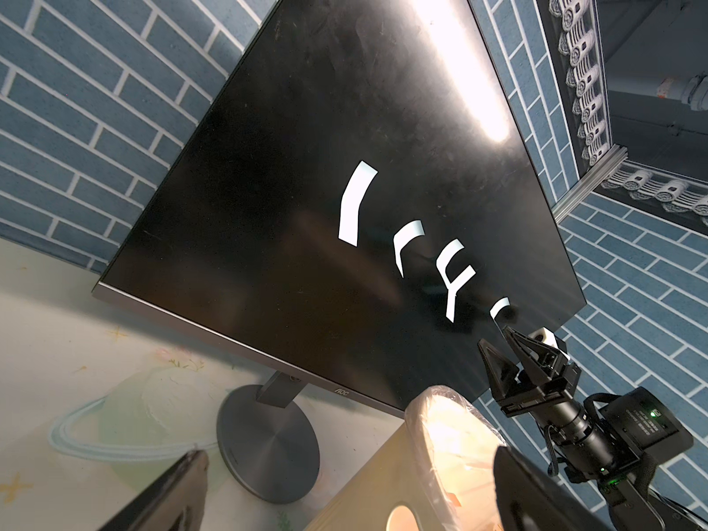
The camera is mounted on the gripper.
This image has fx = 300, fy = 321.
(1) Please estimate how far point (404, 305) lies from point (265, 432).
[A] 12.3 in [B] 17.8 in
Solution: [A]
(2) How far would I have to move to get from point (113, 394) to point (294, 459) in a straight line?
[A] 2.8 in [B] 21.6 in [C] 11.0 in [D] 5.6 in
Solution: [C]
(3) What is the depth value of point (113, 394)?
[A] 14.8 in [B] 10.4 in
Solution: [A]
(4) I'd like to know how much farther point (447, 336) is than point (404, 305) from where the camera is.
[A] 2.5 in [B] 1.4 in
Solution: [A]
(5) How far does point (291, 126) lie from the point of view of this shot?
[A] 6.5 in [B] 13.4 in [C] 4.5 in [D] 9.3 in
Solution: [D]
